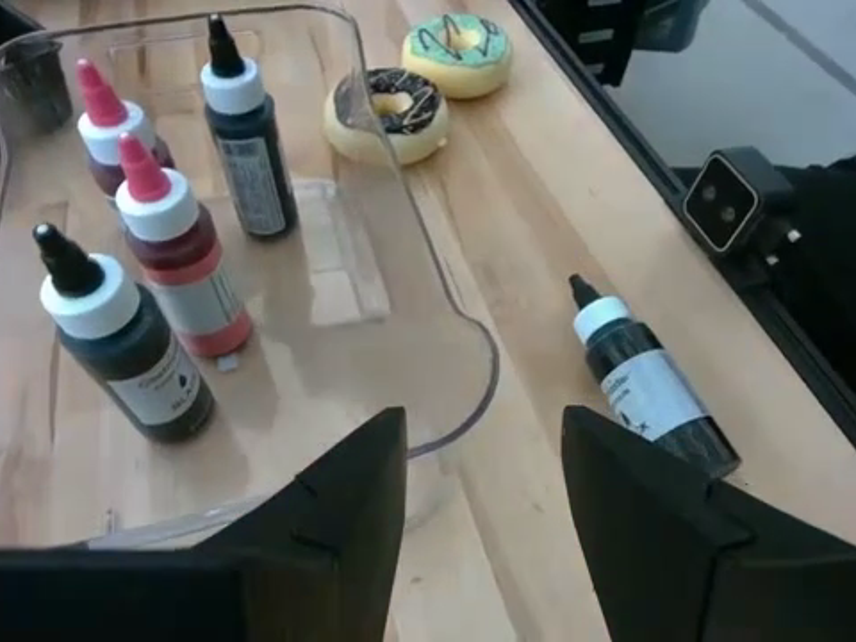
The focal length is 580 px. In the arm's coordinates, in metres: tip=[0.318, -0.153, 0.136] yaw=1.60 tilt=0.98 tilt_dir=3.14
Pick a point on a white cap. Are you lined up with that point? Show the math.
White cap: pixel (93, 314)
Spot straight below the gripper: (446, 594)
Offset right in the picture ≈ -0.122 m
Offset up in the picture ≈ 0.067 m
Picture right, in the arm's axes = (cos(yaw), sin(yaw)) = (cos(1.60), sin(1.60)) = (-0.029, 1.000)
Picture up, in the arm's axes = (-sin(yaw), cos(yaw)) = (-1.000, -0.029)
Move = offset right × picture right + offset up × picture up = -0.122 × (-0.029, 1.000) + 0.067 × (-1.000, -0.029) = (-0.063, -0.124) m
New position = tip + move = (0.318, -0.153) + (-0.063, -0.124) = (0.255, -0.277) m
Distance to move = √((-0.063)² + (-0.124)²) = 0.139 m
Lined up (within 0.02 m)? 0.139 ≥ 0.02, so no
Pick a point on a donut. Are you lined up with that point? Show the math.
Donut: pixel (457, 47)
Spot straight below the gripper: (446, 594)
Offset right in the picture ≈ 0.011 m
Offset up in the picture ≈ 0.363 m
Picture right, in the arm's axes = (cos(yaw), sin(yaw)) = (cos(1.60), sin(1.60)) = (-0.029, 1.000)
Picture up, in the arm's axes = (-sin(yaw), cos(yaw)) = (-1.000, -0.029)
Move = offset right × picture right + offset up × picture up = 0.011 × (-0.029, 1.000) + 0.363 × (-1.000, -0.029) = (-0.363, 0.000) m
New position = tip + move = (0.318, -0.153) + (-0.363, 0.000) = (-0.045, -0.153) m
Distance to move = √((-0.363)² + 0.000²) = 0.363 m
Lined up (within 0.02 m)? 0.363 ≥ 0.02, so no
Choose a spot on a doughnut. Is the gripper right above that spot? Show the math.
Doughnut: pixel (409, 106)
Spot straight below the gripper: (446, 594)
Offset right in the picture ≈ -0.023 m
Offset up in the picture ≈ 0.293 m
Picture right, in the arm's axes = (cos(yaw), sin(yaw)) = (cos(1.60), sin(1.60)) = (-0.029, 1.000)
Picture up, in the arm's axes = (-sin(yaw), cos(yaw)) = (-1.000, -0.029)
Move = offset right × picture right + offset up × picture up = -0.023 × (-0.029, 1.000) + 0.293 × (-1.000, -0.029) = (-0.292, -0.031) m
New position = tip + move = (0.318, -0.153) + (-0.292, -0.031) = (0.026, -0.184) m
Distance to move = √((-0.292)² + (-0.031)²) = 0.294 m
Lined up (within 0.02 m)? 0.294 ≥ 0.02, so no
